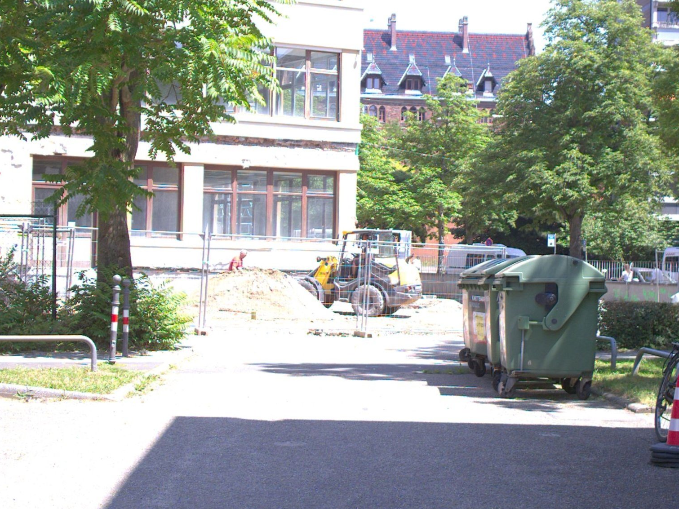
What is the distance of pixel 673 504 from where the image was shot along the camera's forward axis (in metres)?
9.12

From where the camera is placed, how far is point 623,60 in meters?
63.0

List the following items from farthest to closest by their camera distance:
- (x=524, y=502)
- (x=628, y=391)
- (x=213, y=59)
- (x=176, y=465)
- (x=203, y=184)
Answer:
(x=203, y=184) > (x=213, y=59) > (x=628, y=391) > (x=176, y=465) > (x=524, y=502)

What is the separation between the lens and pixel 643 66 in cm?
6498

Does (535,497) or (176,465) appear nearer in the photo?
(535,497)

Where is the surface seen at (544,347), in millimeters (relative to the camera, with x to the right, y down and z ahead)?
(2053, 927, 15444)

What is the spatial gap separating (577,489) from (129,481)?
2791 mm

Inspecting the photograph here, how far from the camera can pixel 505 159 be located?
66093 millimetres

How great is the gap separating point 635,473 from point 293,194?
42803 millimetres

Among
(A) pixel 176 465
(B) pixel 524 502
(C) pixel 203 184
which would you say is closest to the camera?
(B) pixel 524 502

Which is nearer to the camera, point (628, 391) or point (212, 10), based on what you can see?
point (628, 391)

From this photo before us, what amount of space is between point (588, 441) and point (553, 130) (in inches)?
2015

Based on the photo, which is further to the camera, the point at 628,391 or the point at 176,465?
the point at 628,391

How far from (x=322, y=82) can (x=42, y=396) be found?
3980 centimetres

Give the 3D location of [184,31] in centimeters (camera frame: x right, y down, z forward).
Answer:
(-204, -292, 2021)

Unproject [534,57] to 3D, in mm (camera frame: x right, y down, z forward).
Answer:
(8297, -8337, 65705)

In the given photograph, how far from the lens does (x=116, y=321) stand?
21742 millimetres

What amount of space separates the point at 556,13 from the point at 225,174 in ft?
52.3

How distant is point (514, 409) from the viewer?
47.5 feet

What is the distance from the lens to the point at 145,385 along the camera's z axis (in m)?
15.5

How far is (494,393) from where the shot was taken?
16.4 metres

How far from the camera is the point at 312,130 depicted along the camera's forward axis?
52699 mm

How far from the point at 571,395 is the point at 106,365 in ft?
18.6
